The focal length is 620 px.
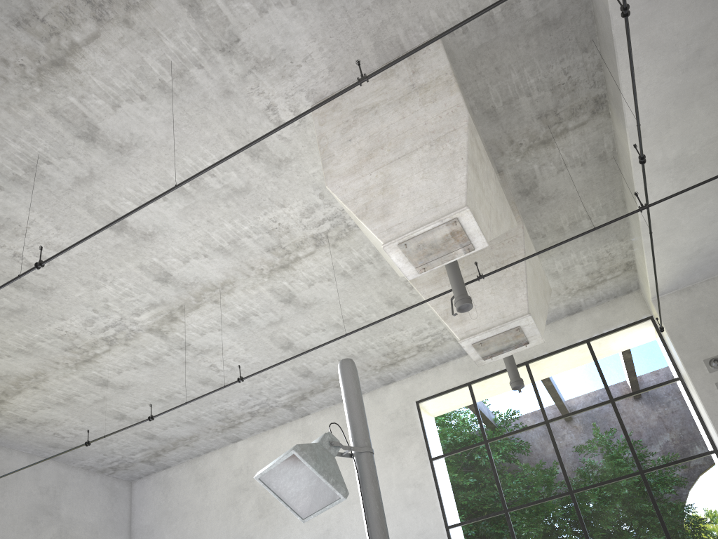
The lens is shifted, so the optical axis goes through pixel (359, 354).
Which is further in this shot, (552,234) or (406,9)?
(552,234)

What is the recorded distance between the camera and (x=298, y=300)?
41.0 feet

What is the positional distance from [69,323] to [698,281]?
1288 centimetres

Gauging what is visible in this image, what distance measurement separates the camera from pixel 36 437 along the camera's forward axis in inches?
620

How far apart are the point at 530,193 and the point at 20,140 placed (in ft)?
26.3

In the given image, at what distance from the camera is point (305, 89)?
832 cm

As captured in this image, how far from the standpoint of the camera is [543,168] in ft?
34.1

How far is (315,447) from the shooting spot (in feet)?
4.75

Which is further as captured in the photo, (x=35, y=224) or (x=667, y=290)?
(x=667, y=290)

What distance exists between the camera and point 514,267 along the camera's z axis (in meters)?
9.49

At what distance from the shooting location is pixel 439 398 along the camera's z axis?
2951 centimetres

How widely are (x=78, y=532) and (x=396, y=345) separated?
10252 mm

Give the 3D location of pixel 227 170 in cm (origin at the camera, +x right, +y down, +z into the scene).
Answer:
(-199, -278, 931)

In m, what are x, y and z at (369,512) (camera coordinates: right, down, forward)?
(0.02, 0.38, 1.51)

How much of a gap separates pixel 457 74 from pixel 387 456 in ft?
31.8

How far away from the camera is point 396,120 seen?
7689 millimetres

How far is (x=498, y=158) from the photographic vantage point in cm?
1003

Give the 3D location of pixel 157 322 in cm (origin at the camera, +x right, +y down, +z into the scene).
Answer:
(-404, -66, 1234)

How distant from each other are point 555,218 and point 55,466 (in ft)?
47.3

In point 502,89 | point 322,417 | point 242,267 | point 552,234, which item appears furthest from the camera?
point 322,417

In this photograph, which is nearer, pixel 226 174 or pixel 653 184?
pixel 226 174

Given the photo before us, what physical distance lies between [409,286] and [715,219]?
5748mm

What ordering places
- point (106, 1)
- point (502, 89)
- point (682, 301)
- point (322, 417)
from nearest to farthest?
1. point (106, 1)
2. point (502, 89)
3. point (682, 301)
4. point (322, 417)
